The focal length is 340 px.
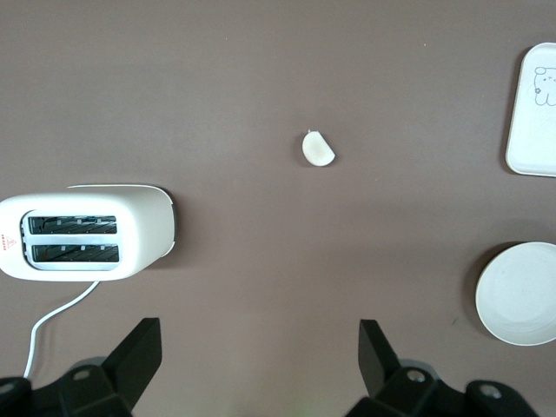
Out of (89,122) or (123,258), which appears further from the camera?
(89,122)

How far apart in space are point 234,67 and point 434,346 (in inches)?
25.51

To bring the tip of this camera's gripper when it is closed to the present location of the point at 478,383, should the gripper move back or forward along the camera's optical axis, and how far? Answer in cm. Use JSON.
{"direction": "back", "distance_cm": 6.6}

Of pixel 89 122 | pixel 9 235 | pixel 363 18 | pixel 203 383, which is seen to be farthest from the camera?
pixel 203 383

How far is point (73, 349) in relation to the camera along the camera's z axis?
0.68m

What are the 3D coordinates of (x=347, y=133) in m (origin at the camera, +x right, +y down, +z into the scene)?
(0.120, -0.141, 0.602)

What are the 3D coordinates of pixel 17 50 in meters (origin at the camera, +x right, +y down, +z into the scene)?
(-0.468, -0.287, 0.596)

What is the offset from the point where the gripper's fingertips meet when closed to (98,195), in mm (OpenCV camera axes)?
(-261, -88, 335)

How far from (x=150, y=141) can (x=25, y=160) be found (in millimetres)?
242

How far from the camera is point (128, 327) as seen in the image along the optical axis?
66.6 centimetres

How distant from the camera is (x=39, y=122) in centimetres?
61.3

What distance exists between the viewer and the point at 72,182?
2.058ft

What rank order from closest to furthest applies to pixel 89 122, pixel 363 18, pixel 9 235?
pixel 9 235 → pixel 363 18 → pixel 89 122

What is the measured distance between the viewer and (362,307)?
25.51 inches

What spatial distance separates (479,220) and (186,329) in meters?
0.60

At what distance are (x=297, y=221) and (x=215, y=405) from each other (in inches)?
16.39

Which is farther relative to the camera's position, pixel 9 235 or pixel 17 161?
pixel 17 161

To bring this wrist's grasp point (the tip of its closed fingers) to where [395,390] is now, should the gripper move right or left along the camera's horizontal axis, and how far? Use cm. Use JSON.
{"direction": "right", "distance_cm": 4.4}

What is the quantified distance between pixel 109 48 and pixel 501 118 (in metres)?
0.71

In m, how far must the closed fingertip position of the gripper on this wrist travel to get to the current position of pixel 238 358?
0.56

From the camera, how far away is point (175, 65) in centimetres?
59.2

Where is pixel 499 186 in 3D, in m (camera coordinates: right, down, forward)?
(0.400, -0.047, 0.609)

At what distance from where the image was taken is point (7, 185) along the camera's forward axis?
63.1 centimetres

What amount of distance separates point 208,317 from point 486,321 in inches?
20.81

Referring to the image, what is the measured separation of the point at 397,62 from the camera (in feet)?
1.91

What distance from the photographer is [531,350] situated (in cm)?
65.4

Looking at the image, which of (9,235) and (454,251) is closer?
(9,235)
